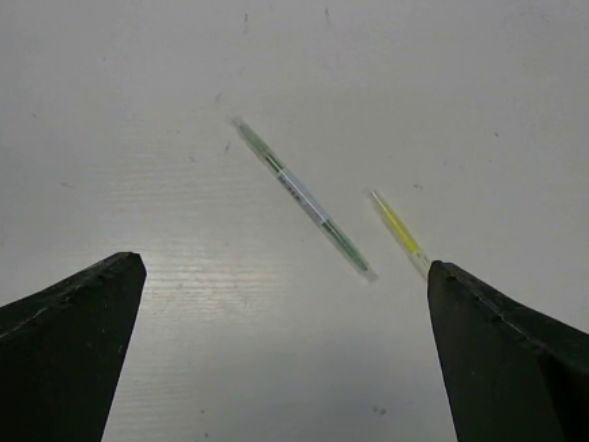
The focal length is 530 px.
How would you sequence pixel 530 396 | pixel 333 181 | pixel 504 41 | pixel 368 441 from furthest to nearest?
1. pixel 504 41
2. pixel 333 181
3. pixel 368 441
4. pixel 530 396

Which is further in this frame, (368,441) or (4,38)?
(4,38)

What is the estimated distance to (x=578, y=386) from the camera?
0.222 feet

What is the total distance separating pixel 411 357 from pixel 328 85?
20.7cm

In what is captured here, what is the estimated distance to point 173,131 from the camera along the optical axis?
0.383 m

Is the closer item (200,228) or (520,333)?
(520,333)

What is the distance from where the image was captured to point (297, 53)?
1.316 ft

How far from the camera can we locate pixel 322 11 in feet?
1.342

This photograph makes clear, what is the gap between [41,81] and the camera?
383 mm

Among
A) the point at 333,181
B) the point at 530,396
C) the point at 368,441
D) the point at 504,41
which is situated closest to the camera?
the point at 530,396

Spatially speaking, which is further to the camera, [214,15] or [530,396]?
[214,15]

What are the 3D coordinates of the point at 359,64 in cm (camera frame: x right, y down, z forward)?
(5.0, -12.1, 40.3)

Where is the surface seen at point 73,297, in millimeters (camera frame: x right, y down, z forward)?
(-45, 16, 109)

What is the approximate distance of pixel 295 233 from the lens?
0.375 m

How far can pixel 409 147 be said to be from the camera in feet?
1.291

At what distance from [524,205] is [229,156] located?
0.222 metres

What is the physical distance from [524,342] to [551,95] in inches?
15.15

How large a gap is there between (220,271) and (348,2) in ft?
0.762

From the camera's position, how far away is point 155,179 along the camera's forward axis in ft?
1.232

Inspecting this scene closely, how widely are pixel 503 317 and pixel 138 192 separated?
1.034 feet

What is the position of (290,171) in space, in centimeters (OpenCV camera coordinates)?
(-0.3, -3.6, 38.3)

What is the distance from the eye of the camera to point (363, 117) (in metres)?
0.395

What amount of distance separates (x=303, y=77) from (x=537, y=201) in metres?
0.199
